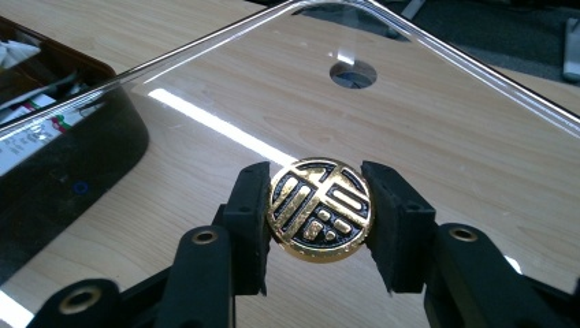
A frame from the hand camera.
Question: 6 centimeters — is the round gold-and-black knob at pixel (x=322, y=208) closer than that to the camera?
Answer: no

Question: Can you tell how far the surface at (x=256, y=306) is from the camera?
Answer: roughly 0.184 meters

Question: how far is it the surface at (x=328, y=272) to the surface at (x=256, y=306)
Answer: roughly 0.051 meters

